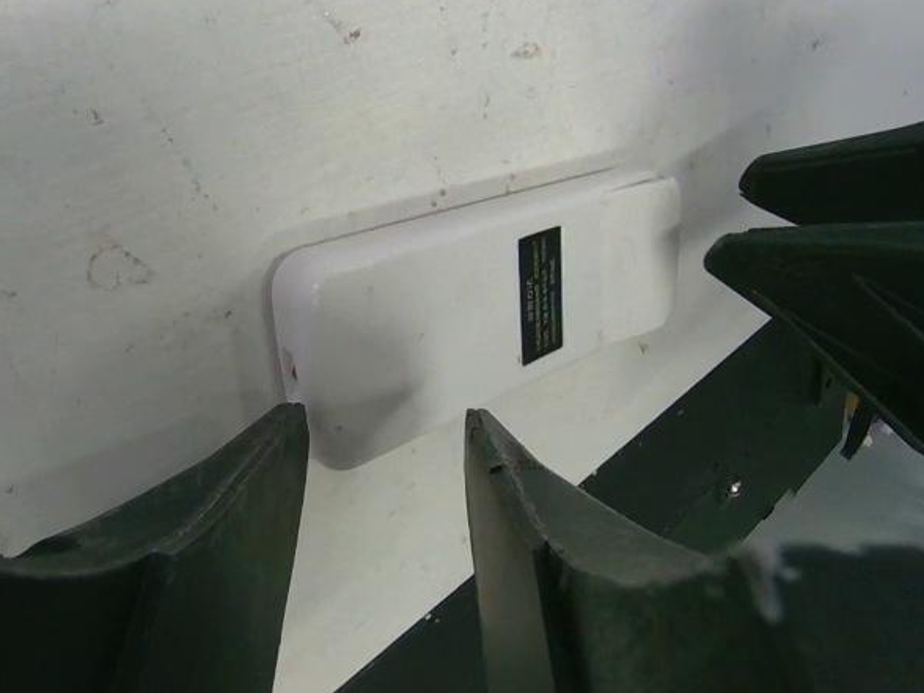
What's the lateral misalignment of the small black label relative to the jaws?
Something like 3.9 centimetres right.
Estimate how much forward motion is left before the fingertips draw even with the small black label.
The small black label: 5.4 centimetres.
